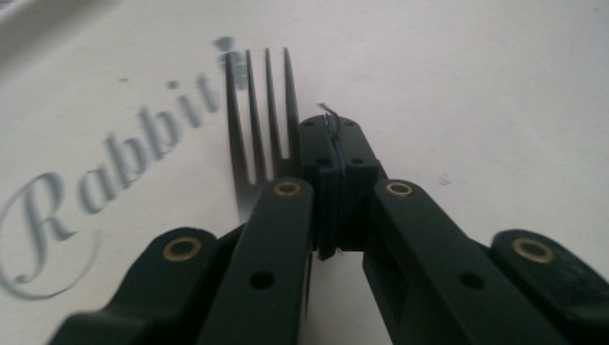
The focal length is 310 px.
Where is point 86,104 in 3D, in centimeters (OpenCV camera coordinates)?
(-6.9, -2.2, 9.8)

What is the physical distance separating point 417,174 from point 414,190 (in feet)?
0.12

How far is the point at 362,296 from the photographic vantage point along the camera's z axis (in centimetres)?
10.7

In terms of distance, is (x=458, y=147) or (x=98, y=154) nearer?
(x=98, y=154)

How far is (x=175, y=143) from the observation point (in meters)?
0.10

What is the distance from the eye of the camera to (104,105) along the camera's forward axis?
0.10m

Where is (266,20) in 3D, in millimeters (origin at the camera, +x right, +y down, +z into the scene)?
(-14, -55, 112)

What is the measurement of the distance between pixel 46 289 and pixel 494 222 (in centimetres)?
15.3

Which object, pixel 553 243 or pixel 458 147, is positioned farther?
pixel 458 147

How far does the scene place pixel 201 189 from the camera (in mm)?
102

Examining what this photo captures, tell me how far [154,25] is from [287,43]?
4.5cm

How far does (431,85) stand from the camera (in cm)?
12.1

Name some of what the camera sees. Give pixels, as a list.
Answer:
- metal fork (257,199)

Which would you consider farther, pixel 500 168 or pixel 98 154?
pixel 500 168

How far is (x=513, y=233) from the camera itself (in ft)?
0.22

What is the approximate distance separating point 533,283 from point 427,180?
0.06 m

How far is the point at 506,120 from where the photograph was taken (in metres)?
0.12

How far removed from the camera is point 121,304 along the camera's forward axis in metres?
0.05
